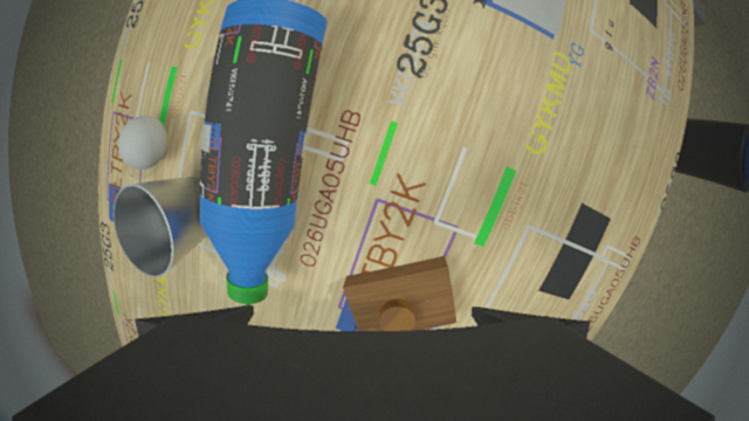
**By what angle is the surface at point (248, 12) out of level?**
1 deg.

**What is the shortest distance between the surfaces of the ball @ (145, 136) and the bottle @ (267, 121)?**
59 mm.

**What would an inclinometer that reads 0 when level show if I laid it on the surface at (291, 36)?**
46 deg.

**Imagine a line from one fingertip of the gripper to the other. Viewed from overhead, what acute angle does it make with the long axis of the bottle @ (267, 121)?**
81 deg.

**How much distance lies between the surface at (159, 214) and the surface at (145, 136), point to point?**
66 mm.

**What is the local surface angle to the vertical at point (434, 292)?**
90 deg.

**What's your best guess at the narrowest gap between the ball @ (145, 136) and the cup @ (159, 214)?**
17 mm.

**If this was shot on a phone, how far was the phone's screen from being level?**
16 deg.

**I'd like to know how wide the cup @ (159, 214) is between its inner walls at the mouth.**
61 mm.

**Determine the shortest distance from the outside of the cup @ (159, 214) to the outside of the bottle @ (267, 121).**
11 mm.

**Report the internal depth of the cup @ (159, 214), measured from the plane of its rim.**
58 mm.

